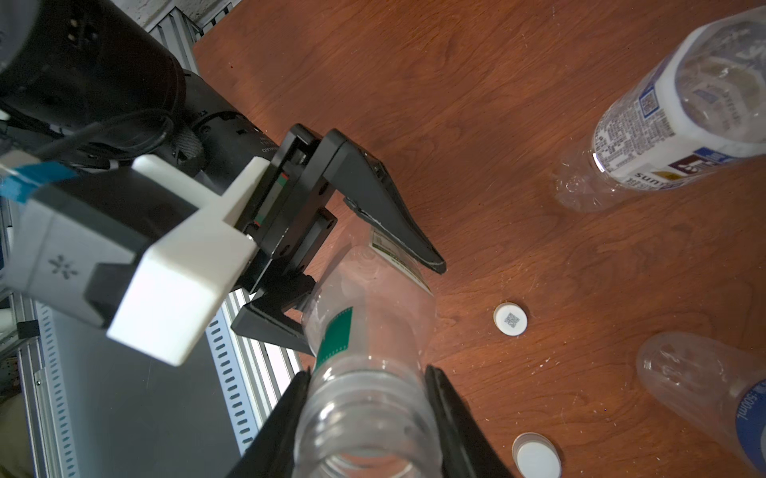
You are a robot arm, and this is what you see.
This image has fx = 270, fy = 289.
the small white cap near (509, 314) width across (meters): 0.030
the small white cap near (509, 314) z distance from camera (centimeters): 28.3
